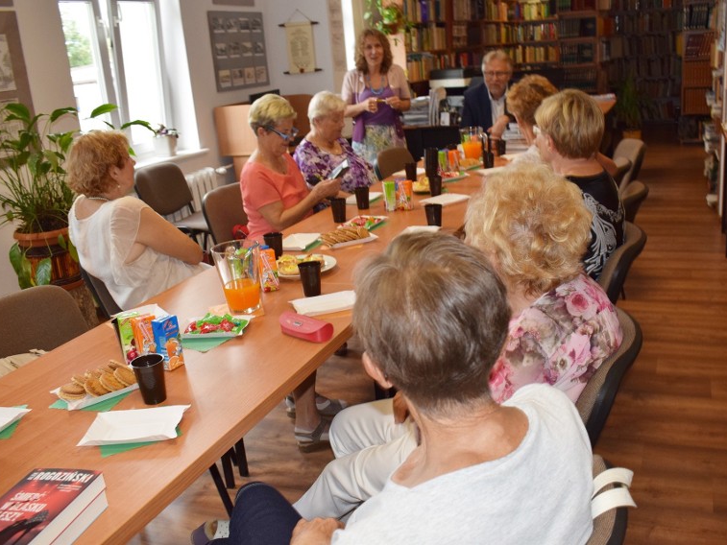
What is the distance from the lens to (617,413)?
2.92m

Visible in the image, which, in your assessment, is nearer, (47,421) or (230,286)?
(47,421)

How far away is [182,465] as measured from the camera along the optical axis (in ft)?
4.49

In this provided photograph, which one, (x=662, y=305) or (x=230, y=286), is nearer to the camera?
(x=230, y=286)

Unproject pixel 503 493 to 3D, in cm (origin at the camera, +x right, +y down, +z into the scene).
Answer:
(19, 29, 98)

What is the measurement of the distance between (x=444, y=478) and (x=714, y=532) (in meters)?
1.60

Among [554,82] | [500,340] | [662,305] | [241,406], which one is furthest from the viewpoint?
[554,82]

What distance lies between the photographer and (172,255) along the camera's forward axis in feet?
8.90

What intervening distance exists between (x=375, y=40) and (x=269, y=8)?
190 cm

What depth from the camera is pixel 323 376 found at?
3.45 metres

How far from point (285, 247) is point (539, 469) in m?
1.84

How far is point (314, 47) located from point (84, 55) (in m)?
2.23

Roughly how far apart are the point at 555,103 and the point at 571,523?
1.94 m

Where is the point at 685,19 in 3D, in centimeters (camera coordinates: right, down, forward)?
(449, -353, 1028)

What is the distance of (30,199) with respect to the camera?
12.6ft

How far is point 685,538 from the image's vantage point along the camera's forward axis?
7.10ft

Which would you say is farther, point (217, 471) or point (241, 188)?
point (241, 188)

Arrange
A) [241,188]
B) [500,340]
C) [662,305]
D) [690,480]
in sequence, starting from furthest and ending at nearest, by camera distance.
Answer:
1. [662,305]
2. [241,188]
3. [690,480]
4. [500,340]

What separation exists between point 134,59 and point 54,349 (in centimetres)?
392

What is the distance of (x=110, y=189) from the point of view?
2.70 m

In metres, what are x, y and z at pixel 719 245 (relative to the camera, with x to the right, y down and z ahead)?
(2.41, -0.19, 4.97)

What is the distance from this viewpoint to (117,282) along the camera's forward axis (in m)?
2.69

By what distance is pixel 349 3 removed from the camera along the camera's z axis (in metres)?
6.96
